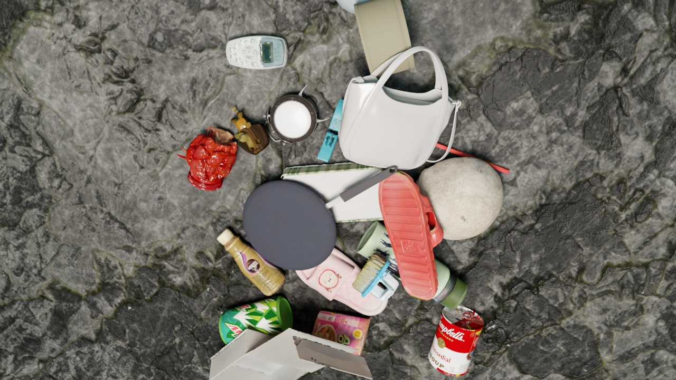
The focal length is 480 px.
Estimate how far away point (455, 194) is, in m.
0.86
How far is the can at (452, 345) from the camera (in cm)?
101.2
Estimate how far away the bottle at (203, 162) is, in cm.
94.4
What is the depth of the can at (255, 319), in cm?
105.8
